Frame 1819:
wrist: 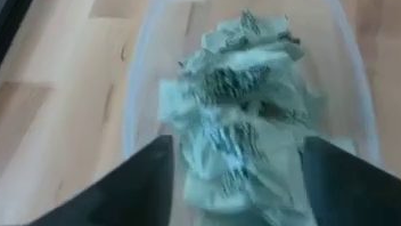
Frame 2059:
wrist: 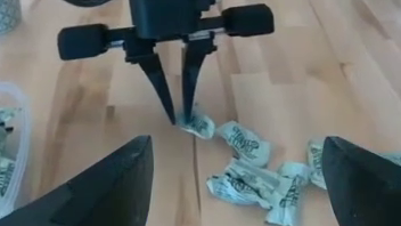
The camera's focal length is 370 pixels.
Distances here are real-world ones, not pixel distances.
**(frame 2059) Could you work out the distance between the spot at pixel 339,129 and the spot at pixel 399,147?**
About 0.055 m apart.

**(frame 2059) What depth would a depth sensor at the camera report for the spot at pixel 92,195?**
I'd estimate 0.070 m.

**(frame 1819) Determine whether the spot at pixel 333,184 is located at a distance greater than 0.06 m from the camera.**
yes

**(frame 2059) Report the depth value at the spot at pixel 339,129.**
Roughly 0.357 m from the viewpoint.

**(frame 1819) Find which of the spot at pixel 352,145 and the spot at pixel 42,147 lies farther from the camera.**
The spot at pixel 42,147 is more distant.

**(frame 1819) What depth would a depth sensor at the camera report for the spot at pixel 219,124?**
Close to 0.143 m.

